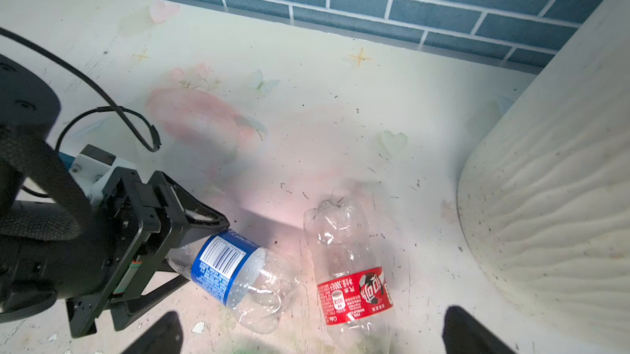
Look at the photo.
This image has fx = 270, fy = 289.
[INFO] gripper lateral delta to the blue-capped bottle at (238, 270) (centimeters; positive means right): -5.8
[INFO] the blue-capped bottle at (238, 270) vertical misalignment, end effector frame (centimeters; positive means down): 8.6
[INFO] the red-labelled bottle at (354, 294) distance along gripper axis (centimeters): 8.8
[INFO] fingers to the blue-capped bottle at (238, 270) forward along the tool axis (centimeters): 10.6
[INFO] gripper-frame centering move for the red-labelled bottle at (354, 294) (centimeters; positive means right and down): [3.8, 9.2]
